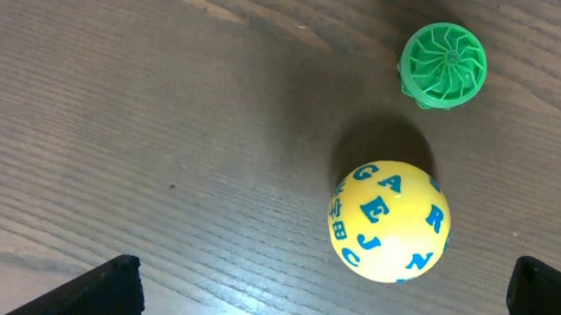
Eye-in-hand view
Query: Estimate the distance between the camera and the spot at pixel 341,165.
(1) 118 cm
(2) 54 cm
(3) 25 cm
Result: (3)
Query: How far is the spot at pixel 224,231 from where the picture was taken?
(1) 14 cm
(2) 25 cm
Result: (2)
Query: How far is the spot at pixel 523,72 from me, looking through this camera?
(1) 13 cm
(2) 43 cm
(3) 24 cm
Result: (3)
Query: Is the spot at pixel 447,276 less than 14 cm out from the lens?
(1) No
(2) Yes
Result: (1)
Query: Could you tell me how far apart the spot at pixel 251,45 and the spot at pixel 263,284 really are?
(1) 8 cm
(2) 16 cm
Result: (2)
